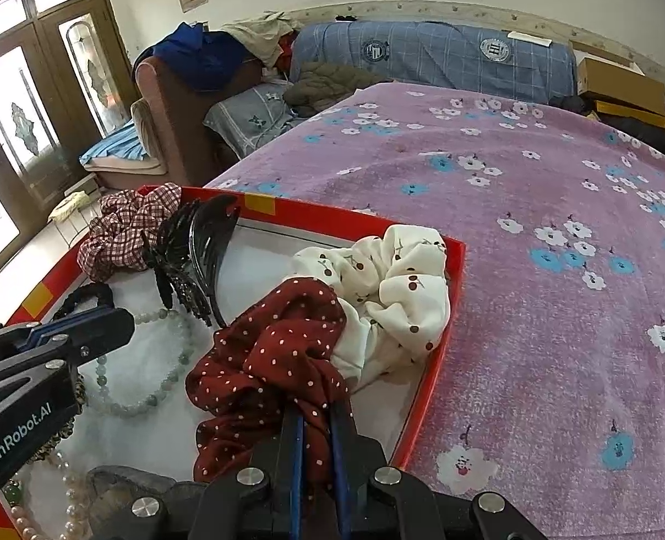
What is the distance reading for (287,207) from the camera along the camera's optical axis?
21.9cm

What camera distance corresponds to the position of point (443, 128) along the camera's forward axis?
1.222 ft

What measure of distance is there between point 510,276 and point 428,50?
151.7cm

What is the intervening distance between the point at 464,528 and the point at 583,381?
0.13m

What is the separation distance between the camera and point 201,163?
1.64 m

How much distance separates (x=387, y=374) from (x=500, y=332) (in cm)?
6.9

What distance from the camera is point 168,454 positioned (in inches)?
4.86

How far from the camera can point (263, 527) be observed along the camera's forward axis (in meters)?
0.06

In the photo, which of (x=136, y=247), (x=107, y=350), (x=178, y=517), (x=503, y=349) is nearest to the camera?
(x=178, y=517)

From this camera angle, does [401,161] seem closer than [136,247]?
No

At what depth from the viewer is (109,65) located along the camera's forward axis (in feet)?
7.82

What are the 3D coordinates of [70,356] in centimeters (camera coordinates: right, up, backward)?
(-10.3, -3.0, -10.1)

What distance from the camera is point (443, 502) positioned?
66mm

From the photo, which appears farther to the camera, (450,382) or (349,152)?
(349,152)

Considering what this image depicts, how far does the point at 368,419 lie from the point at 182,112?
1.71 meters

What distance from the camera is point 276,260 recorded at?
0.682 ft

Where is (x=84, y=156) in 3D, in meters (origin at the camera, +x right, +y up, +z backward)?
(-2.054, 1.067, -2.204)

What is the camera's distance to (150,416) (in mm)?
137

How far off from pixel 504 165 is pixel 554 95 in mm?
1227

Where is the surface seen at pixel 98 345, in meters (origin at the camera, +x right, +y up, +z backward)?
(-0.104, -0.030, -0.123)

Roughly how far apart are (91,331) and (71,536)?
0.10 meters

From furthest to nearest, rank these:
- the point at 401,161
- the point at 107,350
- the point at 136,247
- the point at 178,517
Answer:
the point at 401,161
the point at 136,247
the point at 107,350
the point at 178,517
